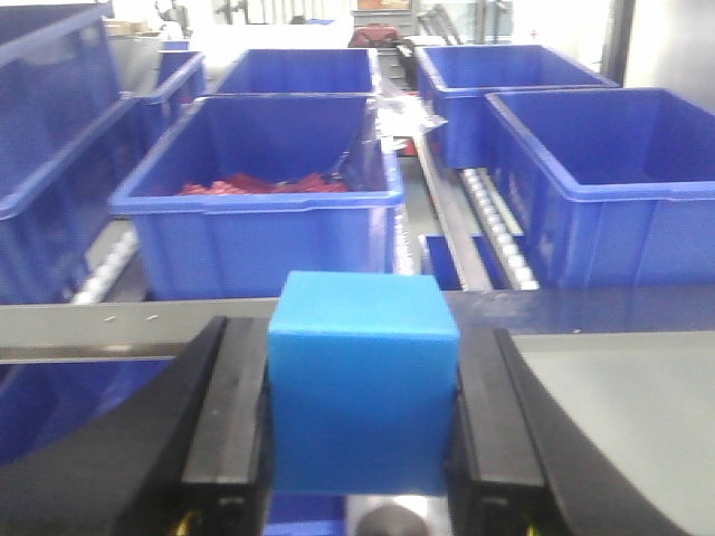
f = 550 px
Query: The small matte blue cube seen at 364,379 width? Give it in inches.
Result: 1.3 inches
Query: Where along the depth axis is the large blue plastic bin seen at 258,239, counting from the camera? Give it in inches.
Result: 26.9 inches
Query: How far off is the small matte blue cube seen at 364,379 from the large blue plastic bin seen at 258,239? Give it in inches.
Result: 23.5 inches
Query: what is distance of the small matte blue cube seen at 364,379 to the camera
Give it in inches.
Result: 3.9 inches
